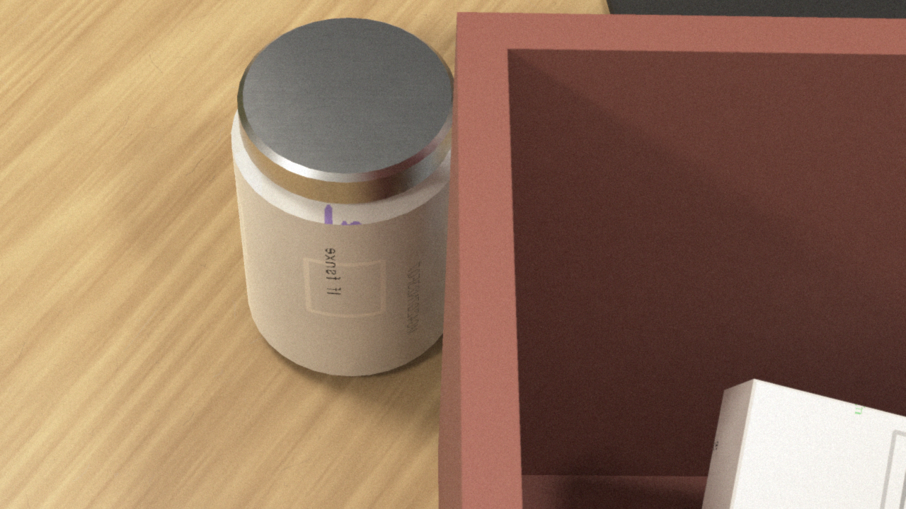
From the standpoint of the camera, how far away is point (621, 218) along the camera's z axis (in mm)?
522

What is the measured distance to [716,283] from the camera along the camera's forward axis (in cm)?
54.8

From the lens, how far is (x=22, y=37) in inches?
30.00

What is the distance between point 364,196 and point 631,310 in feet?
0.305

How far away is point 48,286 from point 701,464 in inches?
9.92

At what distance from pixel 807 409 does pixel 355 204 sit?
0.529 feet

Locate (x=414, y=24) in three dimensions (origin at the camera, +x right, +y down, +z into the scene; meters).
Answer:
(-0.016, -0.098, 0.773)

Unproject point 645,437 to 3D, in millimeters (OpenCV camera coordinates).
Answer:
(65, 63, 620)

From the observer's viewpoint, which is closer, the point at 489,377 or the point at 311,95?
the point at 489,377

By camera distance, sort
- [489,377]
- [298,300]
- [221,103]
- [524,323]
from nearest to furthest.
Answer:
[489,377], [524,323], [298,300], [221,103]

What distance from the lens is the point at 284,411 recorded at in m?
0.655

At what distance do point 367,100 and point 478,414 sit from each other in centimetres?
21.4

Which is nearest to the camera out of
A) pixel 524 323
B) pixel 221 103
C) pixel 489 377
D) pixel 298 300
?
pixel 489 377

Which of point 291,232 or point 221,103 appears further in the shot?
point 221,103

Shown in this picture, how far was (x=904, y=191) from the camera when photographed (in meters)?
0.513

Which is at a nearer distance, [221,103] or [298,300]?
[298,300]

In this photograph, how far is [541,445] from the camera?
0.623 m

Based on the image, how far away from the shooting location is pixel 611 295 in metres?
0.553

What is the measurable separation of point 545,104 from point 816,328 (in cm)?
13.8

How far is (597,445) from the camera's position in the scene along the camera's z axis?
624mm

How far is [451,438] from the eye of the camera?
478 mm

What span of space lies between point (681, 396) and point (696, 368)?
0.017 m

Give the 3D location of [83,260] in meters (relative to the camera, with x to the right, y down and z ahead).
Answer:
(-0.141, 0.002, 0.693)
